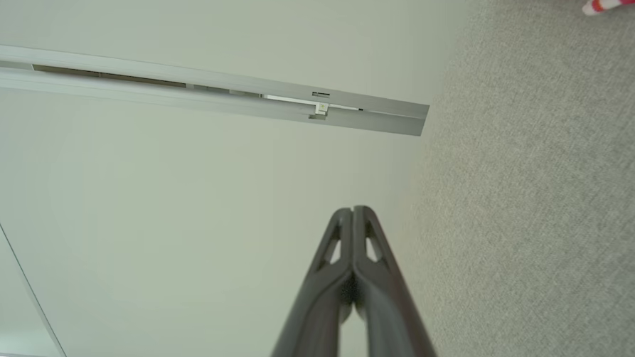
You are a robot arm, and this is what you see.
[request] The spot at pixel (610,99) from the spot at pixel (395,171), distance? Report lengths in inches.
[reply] About 26.2 inches apart.
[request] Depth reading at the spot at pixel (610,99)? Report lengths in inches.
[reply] Estimated at 6.1 inches.
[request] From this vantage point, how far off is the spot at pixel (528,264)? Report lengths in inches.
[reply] I'd say 7.7 inches.
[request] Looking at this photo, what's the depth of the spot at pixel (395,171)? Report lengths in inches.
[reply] Looks like 32.3 inches.
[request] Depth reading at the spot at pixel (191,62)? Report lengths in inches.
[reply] About 27.2 inches from the camera.
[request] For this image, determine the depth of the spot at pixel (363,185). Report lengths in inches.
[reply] Close to 33.2 inches.
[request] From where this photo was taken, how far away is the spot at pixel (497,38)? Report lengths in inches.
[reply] 10.5 inches or so.
